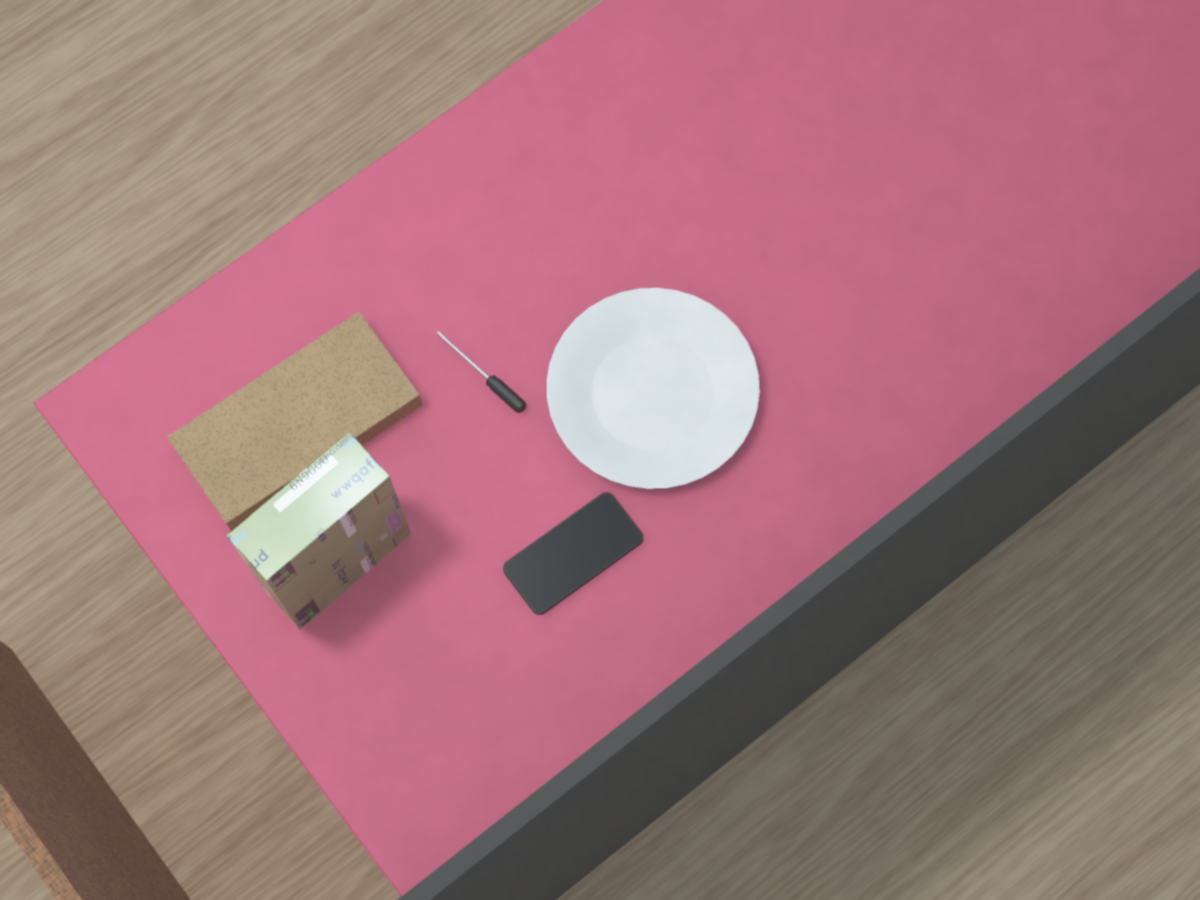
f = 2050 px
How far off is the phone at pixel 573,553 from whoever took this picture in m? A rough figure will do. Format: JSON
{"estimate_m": 2.3}

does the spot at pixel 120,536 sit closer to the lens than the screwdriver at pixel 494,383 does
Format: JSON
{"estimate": false}

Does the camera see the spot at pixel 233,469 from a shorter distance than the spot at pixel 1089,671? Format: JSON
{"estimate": true}

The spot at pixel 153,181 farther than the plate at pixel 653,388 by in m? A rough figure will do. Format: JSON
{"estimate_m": 0.8}

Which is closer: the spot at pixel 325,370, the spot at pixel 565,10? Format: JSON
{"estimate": "spot at pixel 325,370"}

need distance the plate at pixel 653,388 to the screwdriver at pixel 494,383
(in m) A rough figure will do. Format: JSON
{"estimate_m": 0.2}

